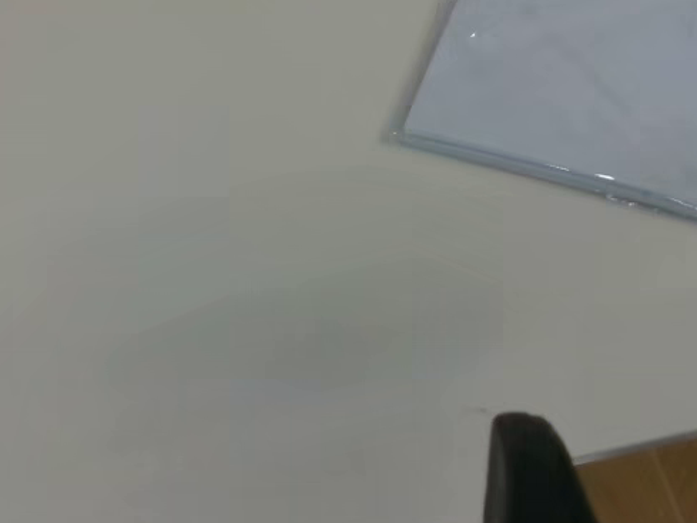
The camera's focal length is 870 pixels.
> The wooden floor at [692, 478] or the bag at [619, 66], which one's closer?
The bag is closer to the camera.
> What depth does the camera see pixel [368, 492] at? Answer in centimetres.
About 43.4 centimetres.
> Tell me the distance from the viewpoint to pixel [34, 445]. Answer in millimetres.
It's 454 millimetres away.
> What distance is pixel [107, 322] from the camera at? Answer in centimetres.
The depth is 48.3 centimetres.
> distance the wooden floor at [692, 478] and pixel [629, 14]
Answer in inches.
Just about 34.1 inches.
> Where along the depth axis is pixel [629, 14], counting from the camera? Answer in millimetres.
545 millimetres, roughly.
